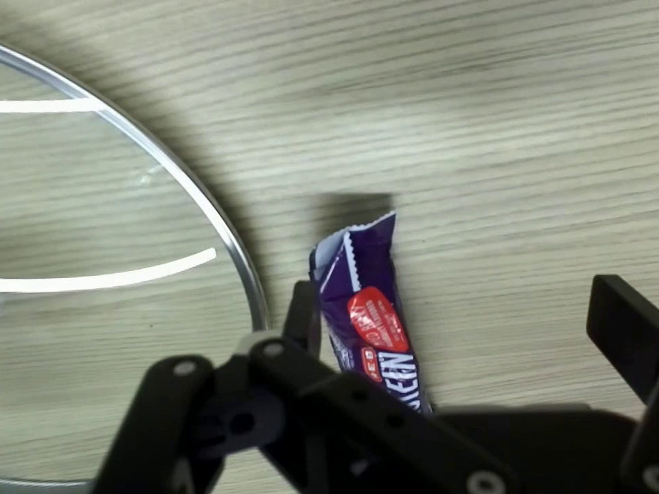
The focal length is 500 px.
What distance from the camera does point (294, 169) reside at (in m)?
0.218

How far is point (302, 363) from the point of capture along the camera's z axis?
0.111m

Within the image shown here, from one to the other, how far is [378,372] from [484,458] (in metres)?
0.159

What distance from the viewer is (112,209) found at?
230 millimetres

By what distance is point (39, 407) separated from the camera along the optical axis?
295 millimetres

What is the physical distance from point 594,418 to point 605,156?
0.499 feet

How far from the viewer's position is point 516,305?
0.249m

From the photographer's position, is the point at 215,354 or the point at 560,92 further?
the point at 215,354

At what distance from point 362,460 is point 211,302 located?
0.182 meters

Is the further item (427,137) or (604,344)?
(427,137)

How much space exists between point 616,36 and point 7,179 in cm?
25.5

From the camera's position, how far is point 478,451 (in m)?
0.076

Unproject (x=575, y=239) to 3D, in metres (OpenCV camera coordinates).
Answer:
(0.115, -0.003, 0.230)

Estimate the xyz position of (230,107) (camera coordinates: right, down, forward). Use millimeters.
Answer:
(-39, -56, 206)

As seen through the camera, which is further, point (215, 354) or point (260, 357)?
point (215, 354)

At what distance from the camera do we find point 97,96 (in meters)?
0.202

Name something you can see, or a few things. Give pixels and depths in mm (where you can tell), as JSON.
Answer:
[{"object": "round clear-glass lid", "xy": [68, 234]}, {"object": "slim protein bar", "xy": [369, 313], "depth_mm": 218}]

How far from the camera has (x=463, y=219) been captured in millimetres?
227
